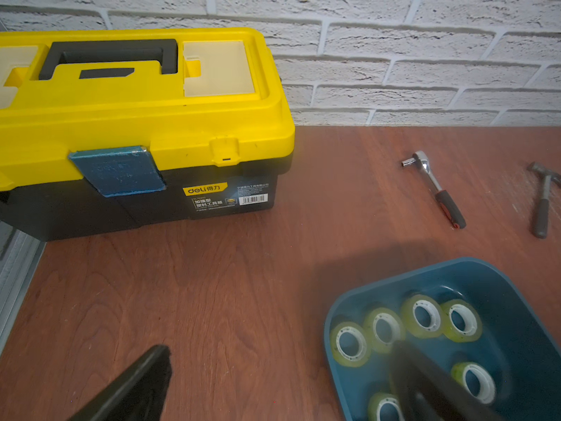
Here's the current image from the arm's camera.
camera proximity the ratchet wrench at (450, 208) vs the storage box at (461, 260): The storage box
